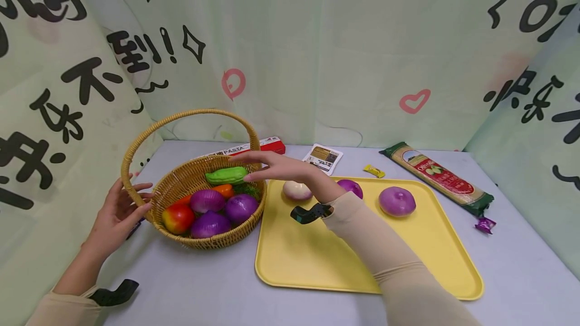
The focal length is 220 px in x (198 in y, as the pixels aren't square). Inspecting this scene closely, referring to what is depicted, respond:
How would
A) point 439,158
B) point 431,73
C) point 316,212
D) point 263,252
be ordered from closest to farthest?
point 316,212, point 263,252, point 431,73, point 439,158

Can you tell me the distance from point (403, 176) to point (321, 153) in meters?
0.236

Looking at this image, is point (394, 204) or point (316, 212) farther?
point (394, 204)

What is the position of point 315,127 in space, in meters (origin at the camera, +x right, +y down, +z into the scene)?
(0.100, -0.119, 0.670)

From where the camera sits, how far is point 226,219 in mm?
463

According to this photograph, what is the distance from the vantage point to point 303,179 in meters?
0.385

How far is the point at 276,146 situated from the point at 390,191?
1.121 ft

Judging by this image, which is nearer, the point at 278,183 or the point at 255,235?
the point at 255,235

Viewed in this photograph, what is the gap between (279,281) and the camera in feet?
1.352

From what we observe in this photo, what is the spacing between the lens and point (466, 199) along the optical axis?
1.771 ft

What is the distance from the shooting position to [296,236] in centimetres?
48.7

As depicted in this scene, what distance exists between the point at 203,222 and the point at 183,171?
191 mm

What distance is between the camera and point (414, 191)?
0.571 metres

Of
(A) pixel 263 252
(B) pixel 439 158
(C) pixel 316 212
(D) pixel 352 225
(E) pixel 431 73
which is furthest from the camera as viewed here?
(B) pixel 439 158

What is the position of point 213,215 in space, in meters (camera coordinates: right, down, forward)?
(-0.139, 0.120, 0.450)

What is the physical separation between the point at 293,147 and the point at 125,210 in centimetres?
47.3

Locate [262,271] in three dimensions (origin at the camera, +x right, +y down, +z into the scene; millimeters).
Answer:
(-38, 233, 426)

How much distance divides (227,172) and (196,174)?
0.099 metres

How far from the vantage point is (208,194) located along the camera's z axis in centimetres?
47.4

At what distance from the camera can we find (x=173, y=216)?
448mm

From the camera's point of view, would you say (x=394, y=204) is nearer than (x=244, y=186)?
Yes

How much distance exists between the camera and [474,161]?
67.8cm

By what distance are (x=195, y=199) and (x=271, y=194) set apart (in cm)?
18.4
